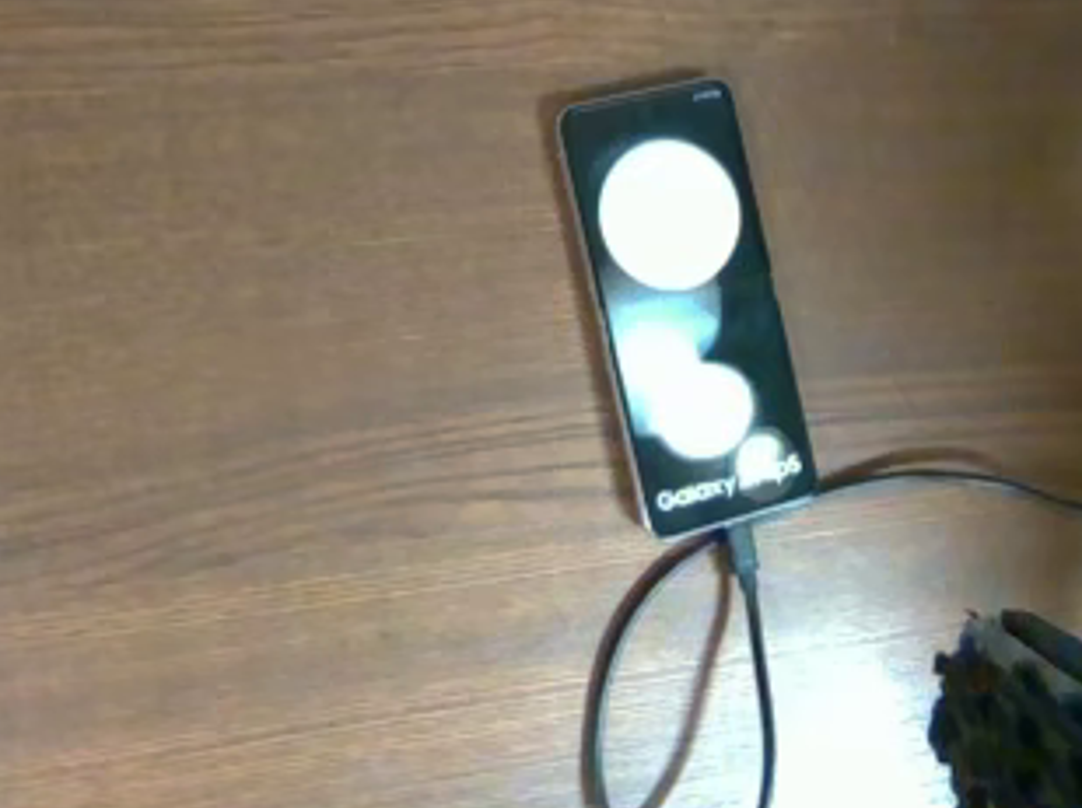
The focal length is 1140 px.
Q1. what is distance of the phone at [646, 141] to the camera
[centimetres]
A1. 42.8 cm.

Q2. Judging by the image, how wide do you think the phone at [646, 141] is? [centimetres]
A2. 6.9 cm.

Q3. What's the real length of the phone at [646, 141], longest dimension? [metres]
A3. 0.166 m.

